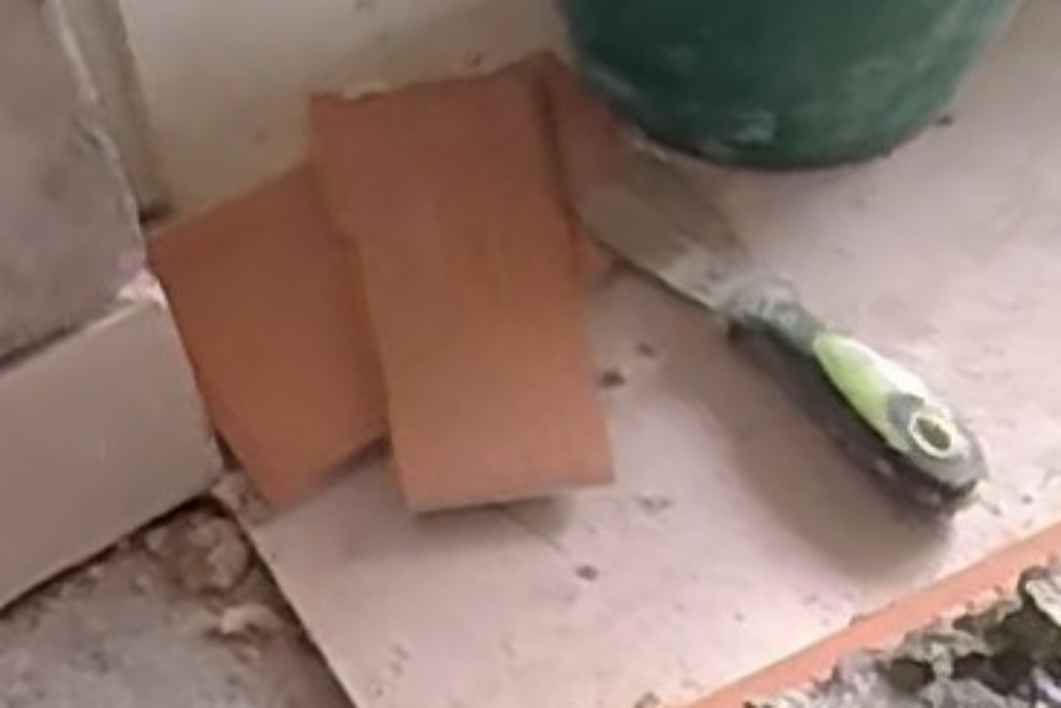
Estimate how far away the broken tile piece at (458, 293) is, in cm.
60.5
